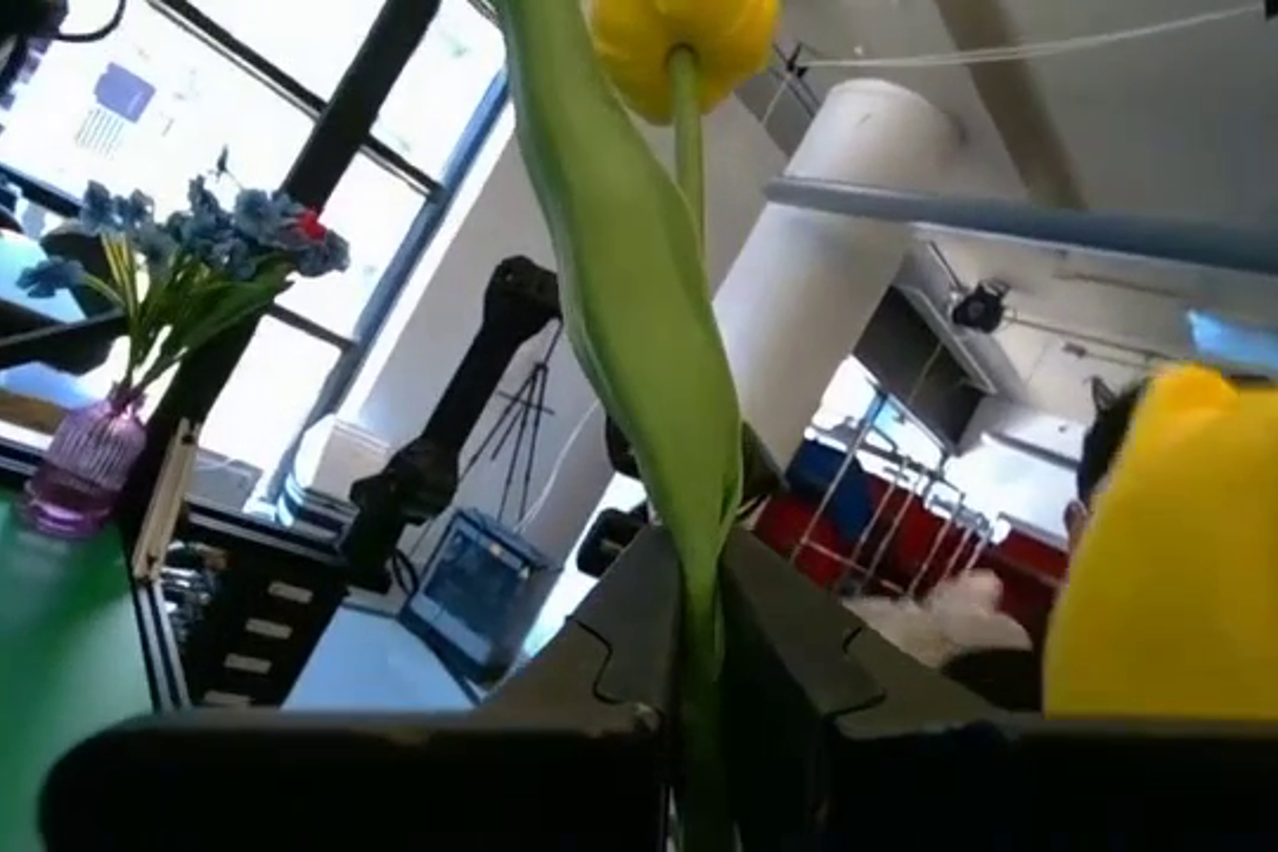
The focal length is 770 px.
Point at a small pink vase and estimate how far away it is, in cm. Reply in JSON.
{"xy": [76, 483], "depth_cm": 63.7}
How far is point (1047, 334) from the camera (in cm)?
423.3
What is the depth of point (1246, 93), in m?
2.121
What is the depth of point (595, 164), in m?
0.096
